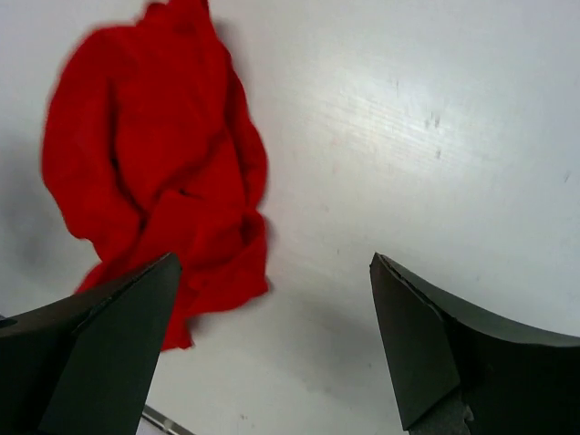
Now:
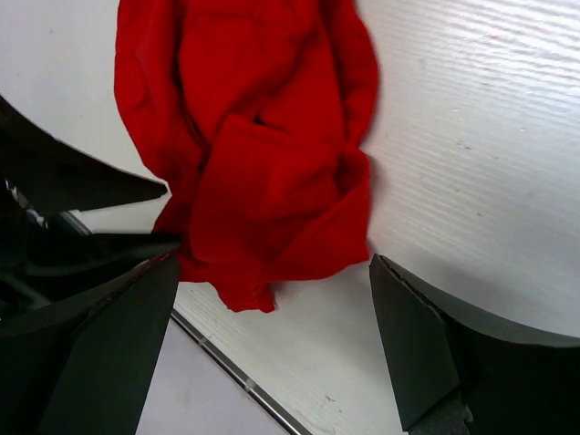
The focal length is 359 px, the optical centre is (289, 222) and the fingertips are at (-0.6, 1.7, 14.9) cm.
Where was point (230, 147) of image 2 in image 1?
[166, 212]
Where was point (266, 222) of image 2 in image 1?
[190, 267]
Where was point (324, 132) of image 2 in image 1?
[231, 199]
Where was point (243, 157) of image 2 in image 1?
[175, 218]
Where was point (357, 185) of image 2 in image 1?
[256, 236]
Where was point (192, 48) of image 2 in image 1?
[129, 139]
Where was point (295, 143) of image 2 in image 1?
[213, 208]
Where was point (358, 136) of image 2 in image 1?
[255, 202]
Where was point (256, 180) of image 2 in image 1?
[185, 235]
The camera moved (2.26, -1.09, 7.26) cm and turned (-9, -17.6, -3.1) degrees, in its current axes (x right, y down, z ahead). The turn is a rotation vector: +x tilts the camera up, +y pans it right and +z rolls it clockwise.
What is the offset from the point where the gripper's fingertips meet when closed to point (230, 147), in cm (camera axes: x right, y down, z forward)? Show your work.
Same point in image 1: (166, 212)
Lens distortion: small
With the camera's turn undone = (166, 212) rotated by (9, 17.6, 3.1) degrees = (282, 153)
Shift in x = 282 - 230 = 52 px
Pixels from centre = 282 - 289 = -7 px
Depth = (focal length × move right - pixels from centre × move ahead) / shift = (359 × 2.26 - (-7) × 7.26) / 52 = (811.34 - (-50.82)) / 52 = 862.16 / 52 = 16.6 cm
Right of the camera = (x - centre x) × depth / focal length = (230 - 289) × 16.6 / 359 = -2.7 cm
Down from the camera = (y - centre y) × depth / focal length = (147 - 222) × 16.6 / 359 = -3.5 cm
From the fingertips = (right, down, depth) - fingertips = (-2.7, -3.5, 16.6) - (-0.6, 1.7, 14.9) = (-2.1, -5.2, 1.7) cm
Is that point where the fingertips would close? no
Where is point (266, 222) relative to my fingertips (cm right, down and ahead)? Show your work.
Same point in image 1: (190, 267)
Lens distortion: small
With the camera's turn undone = (190, 267) rotated by (9, 17.6, 3.1) degrees = (302, 207)
Shift in x = 302 - 266 = 36 px
Pixels from centre = 302 - 289 = 13 px
Depth = (focal length × move right - pixels from centre × move ahead) / shift = (359 × 2.26 - 13 × 7.26) / 36 = (811.34 - 94.38) / 36 = 716.96 / 36 = 19.9 cm
Right of the camera = (x - centre x) × depth / focal length = (266 - 289) × 19.9 / 359 = -1.3 cm
Down from the camera = (y - centre y) × depth / focal length = (222 - 222) × 19.9 / 359 = 0.0 cm
From the fingertips = (right, down, depth) - fingertips = (-1.3, 0.0, 19.9) - (-0.6, 1.7, 14.9) = (-0.7, -1.7, 5.0) cm
Is that point where the fingertips would close? no
